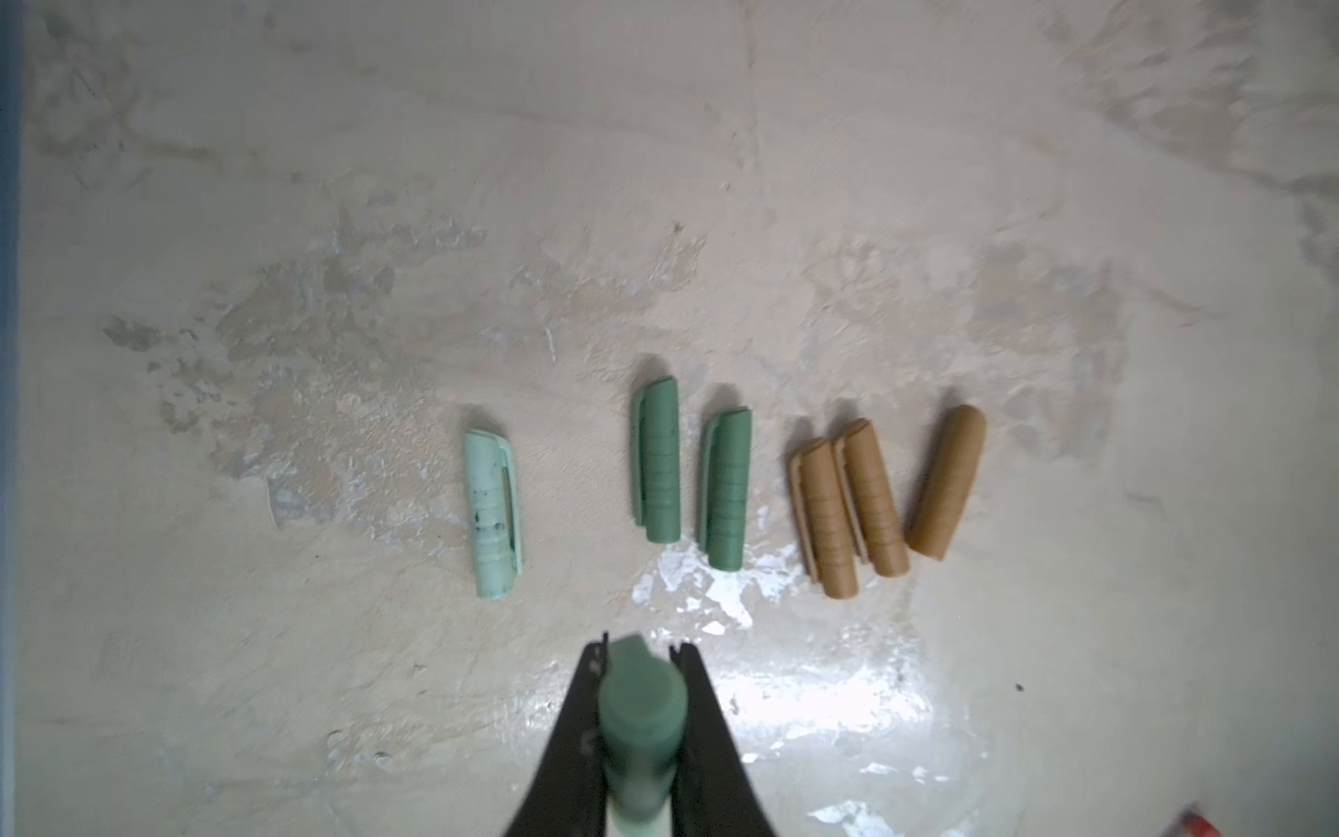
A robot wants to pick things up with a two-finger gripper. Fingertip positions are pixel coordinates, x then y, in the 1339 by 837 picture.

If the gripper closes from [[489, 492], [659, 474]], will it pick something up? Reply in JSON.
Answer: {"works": false, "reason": "finger_hits_object"}

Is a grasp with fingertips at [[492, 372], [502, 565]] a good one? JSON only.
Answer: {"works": false, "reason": "finger_hits_object"}

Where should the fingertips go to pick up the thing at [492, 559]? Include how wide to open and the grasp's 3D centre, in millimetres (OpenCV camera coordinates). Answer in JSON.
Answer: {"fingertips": [[496, 634], [497, 382]], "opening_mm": 90, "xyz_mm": [-55, 37, 177]}

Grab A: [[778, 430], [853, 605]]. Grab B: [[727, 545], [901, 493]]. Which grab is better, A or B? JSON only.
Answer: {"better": "A", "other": "blocked"}

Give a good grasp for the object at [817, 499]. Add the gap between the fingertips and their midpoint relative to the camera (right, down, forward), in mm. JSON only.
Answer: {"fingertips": [[814, 416], [883, 590]], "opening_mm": 74, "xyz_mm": [83, 38, 189]}

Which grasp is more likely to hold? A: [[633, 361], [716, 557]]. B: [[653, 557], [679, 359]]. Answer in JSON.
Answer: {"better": "B", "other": "slips"}

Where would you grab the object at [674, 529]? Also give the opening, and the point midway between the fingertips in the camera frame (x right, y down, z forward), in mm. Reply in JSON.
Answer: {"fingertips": [[663, 551], [665, 363]], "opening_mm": 69, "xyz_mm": [8, 19, 182]}

